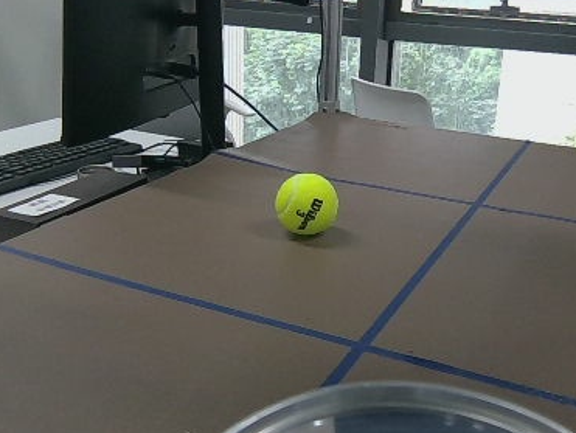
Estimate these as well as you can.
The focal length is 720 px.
Looking at this photo, what's the depth of the spot at pixel <174, 297>? [centimetres] Reply in plain English. Answer: Along the camera's viewing axis, the spot at pixel <174, 297> is 64.8cm out.
Work out how much farther the spot at pixel <76, 165> lies from the camera than the spot at pixel <233, 214> does. [centimetres] Reply in plain English. Answer: The depth gap between the spot at pixel <233, 214> and the farther spot at pixel <76, 165> is 46.7cm.
What is the distance between the camera and the spot at pixel <381, 132>? [centimetres] Reply in plain English. Answer: The distance from the camera to the spot at pixel <381, 132> is 125.0cm.
What's the distance to the spot at pixel <319, 169> from the camera position? [centimetres] Reply in plain English. Answer: Relative to the camera, the spot at pixel <319, 169> sits at a depth of 102.5cm.
